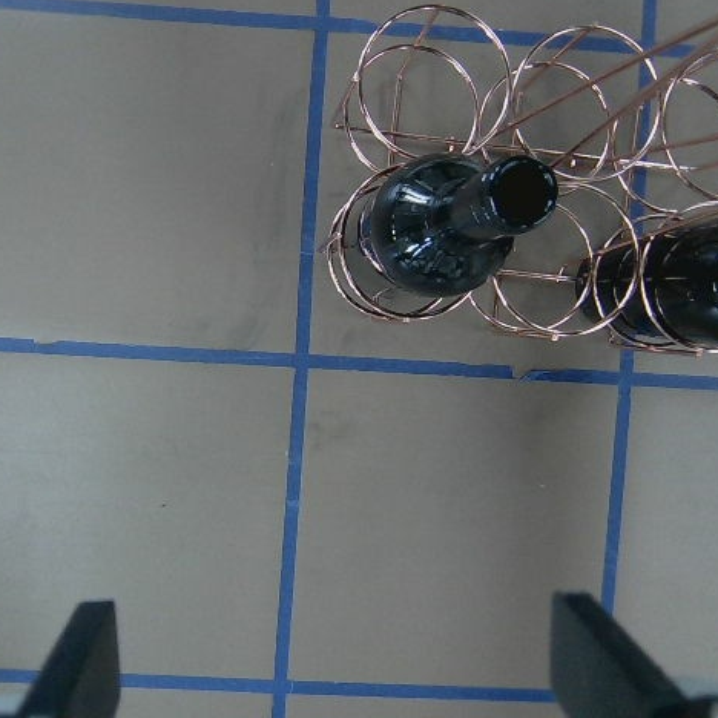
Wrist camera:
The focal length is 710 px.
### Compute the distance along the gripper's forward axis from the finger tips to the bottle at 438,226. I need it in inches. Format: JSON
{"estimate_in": 6.8}

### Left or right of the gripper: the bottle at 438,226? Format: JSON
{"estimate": "right"}

